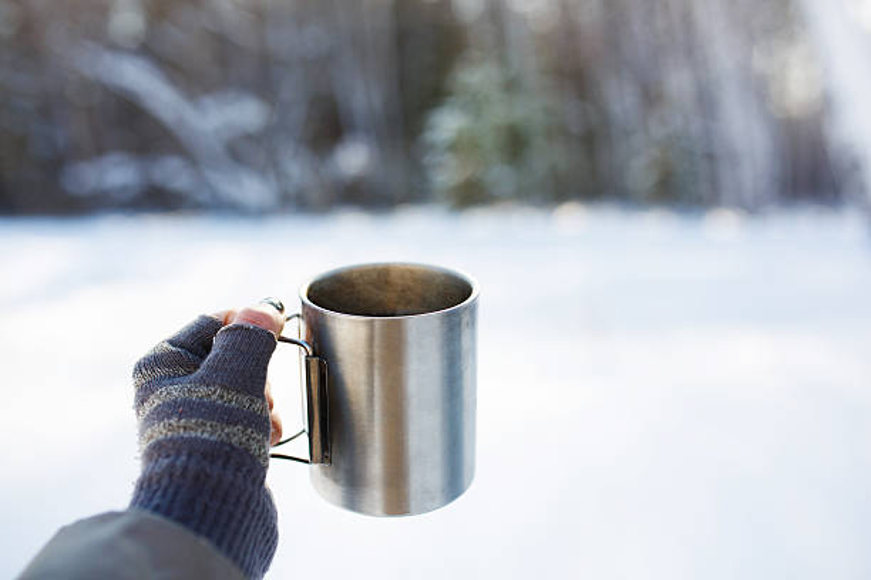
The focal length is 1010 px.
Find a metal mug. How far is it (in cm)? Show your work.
Pixel: (389, 385)
Edges: (386, 263), (392, 513)
Size in pixels = √((392 − 386)² + (513 − 263)²) = 250 px
Physical size ≈ 10.9 cm
Depth = focal length × physical size ÷ size in pixels = 1010 × 10.9 ÷ 250 = 44.0 cm
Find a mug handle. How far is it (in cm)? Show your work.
Pixel: (312, 405)
Edges: (298, 314), (315, 464)
Size in pixels = √((315 − 298)² + (464 − 314)²) = 151 px
Physical size ≈ 6.6 cm
Depth = focal length × physical size ÷ size in pixels = 1010 × 6.6 ÷ 151 = 44.1 cm
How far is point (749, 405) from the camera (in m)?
0.587
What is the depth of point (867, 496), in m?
0.503
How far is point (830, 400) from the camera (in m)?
0.595
